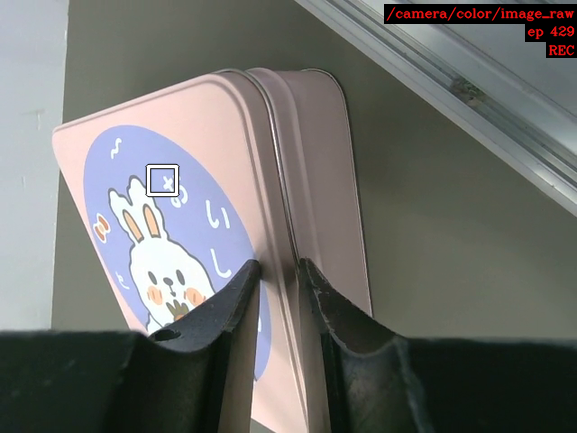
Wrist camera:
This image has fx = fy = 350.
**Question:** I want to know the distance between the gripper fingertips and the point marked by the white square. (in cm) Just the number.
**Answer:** 6.9

